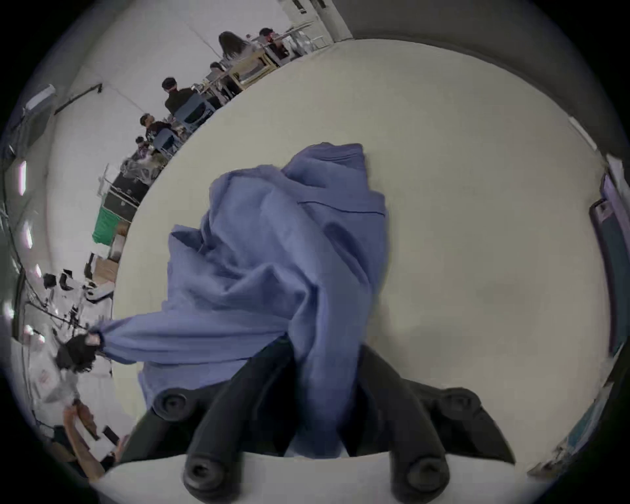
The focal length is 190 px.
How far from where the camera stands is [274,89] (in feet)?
1.47

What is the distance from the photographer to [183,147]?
2.655 feet

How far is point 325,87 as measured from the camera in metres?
0.33

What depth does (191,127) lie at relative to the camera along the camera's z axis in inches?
74.82
